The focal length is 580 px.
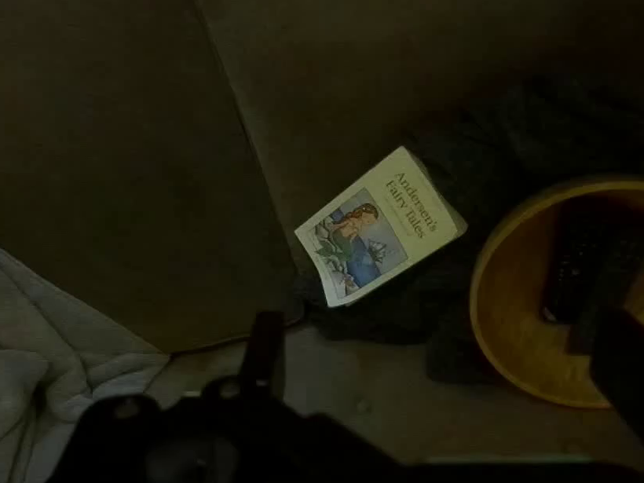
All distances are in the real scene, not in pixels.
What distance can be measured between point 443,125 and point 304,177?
19.6 centimetres

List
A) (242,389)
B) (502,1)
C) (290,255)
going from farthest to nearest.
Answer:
(290,255) → (502,1) → (242,389)

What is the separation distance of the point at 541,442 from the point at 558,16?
1.592 feet

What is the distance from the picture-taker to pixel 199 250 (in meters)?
0.825

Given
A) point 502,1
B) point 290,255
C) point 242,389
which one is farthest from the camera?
point 290,255

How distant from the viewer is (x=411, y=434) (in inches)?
28.55

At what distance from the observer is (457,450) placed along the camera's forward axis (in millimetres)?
693

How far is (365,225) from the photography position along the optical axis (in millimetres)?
722

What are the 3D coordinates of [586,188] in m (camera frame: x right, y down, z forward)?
(0.255, -0.051, 0.552)

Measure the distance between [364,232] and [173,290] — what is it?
315mm

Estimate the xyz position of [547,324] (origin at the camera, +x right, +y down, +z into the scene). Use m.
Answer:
(0.287, 0.106, 0.723)

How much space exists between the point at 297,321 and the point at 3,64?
0.515 metres

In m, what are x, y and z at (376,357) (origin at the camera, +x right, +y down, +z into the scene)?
(0.078, 0.165, 0.811)

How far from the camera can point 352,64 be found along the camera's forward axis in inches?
27.18

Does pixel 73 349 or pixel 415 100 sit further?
pixel 73 349

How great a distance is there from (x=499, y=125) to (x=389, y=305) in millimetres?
260

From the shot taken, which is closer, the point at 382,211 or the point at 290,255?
the point at 382,211

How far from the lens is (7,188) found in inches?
31.86

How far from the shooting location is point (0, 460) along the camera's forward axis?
84.9 cm

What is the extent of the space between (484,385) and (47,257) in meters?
0.641

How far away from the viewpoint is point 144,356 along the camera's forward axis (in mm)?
899

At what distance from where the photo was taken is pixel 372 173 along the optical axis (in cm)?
70.7

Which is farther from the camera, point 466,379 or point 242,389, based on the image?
point 466,379
